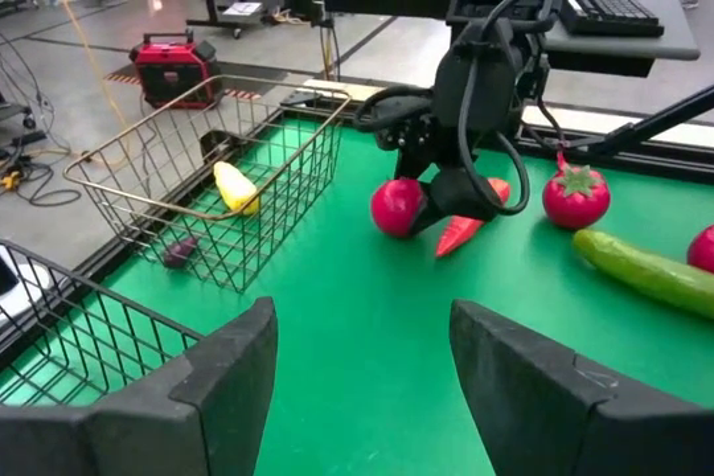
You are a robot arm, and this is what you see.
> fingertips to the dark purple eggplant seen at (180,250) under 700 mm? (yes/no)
yes
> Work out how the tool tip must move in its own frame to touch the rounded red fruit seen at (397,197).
right by 66 mm, down by 60 mm, forward by 364 mm
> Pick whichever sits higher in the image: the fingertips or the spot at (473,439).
the fingertips
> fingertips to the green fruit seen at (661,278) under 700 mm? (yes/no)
yes
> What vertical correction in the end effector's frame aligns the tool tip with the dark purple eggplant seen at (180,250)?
down by 124 mm
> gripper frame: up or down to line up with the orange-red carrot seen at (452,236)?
down
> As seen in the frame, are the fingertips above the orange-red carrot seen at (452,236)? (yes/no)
no
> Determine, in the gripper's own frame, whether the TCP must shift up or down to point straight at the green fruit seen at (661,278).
down
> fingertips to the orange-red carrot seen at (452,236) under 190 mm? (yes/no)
no
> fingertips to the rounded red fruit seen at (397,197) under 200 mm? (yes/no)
no
